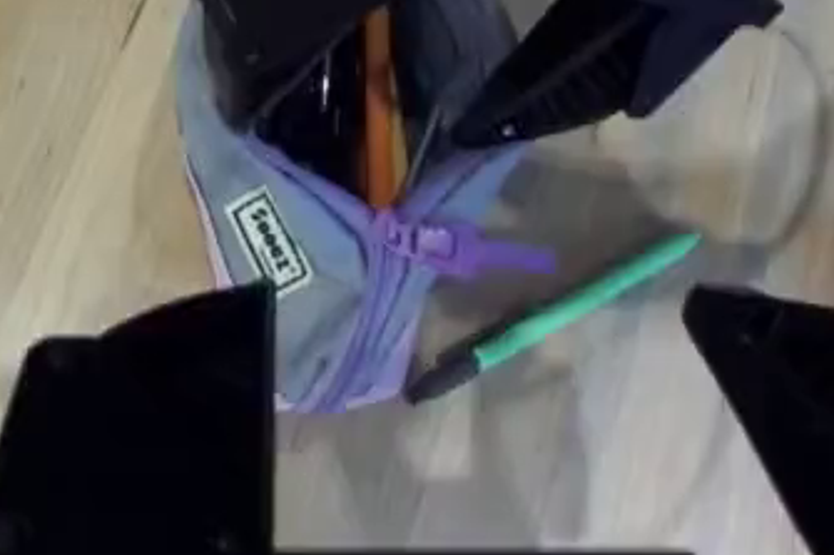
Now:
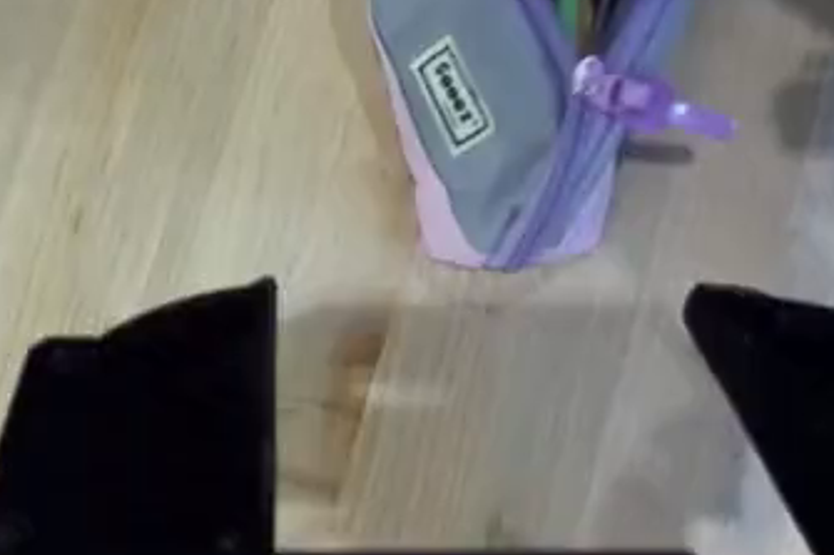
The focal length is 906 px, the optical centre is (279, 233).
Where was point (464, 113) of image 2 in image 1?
[281, 260]
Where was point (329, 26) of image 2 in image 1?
[151, 144]
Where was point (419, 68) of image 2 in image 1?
[234, 211]
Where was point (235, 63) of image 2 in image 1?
[48, 172]
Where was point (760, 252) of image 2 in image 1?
[544, 406]
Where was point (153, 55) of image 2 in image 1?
out of view
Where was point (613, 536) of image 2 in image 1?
out of view
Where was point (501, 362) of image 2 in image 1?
[300, 505]
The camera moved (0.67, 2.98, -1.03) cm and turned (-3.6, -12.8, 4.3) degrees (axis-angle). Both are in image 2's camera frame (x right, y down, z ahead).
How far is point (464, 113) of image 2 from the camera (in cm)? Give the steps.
In image 1: (281, 260)
Lens distortion: small
With the camera's turn undone = (281, 260) rotated by (3.6, 12.8, -4.3) degrees = (487, 195)
Parallax in y = 195 - 113 = 82 px
Pixels from centre = 195 - 233 = -38 px
Depth = (focal length × move down - pixels from centre × move ahead) / parallax = (906 × 2.98 - (-38) × (-1.03)) / 82 = (2699.88 - 39.14) / 82 = 2660.74 / 82 = 32.4 cm
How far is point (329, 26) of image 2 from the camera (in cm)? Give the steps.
In image 1: (151, 144)
Lens distortion: small
With the camera's turn undone = (151, 144) rotated by (3.6, 12.8, -4.3) degrees = (346, 89)
Parallax in y = 89 - 26 = 63 px
Pixels from centre = 89 - 233 = -144 px
Depth = (focal length × move down - pixels from centre × move ahead) / parallax = (906 × 2.98 - (-144) × (-1.03)) / 63 = (2699.88 - 148.32) / 63 = 2551.56 / 63 = 40.5 cm
